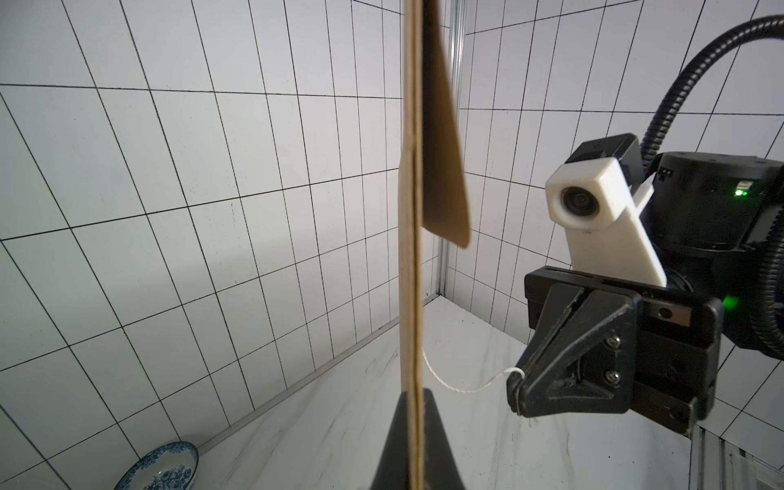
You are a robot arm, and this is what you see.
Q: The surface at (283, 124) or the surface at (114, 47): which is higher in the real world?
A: surface at (114, 47)
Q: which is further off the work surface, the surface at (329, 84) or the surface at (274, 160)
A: surface at (329, 84)
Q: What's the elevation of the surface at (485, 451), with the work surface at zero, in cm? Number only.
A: 0.0
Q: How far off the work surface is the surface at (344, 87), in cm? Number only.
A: 61.5
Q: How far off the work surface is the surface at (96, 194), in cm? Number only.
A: 47.1
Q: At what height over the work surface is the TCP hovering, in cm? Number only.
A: 49.7
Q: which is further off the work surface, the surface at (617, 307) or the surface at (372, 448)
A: surface at (617, 307)
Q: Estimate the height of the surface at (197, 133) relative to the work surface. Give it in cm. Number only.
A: 54.0
